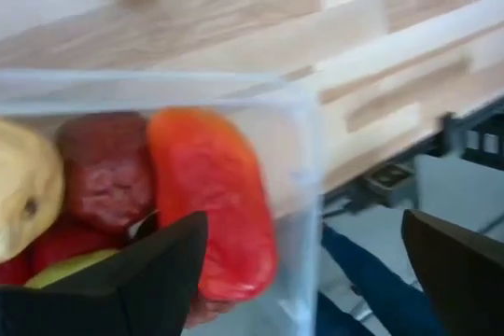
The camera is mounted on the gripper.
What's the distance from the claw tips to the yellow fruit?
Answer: About 12.8 cm
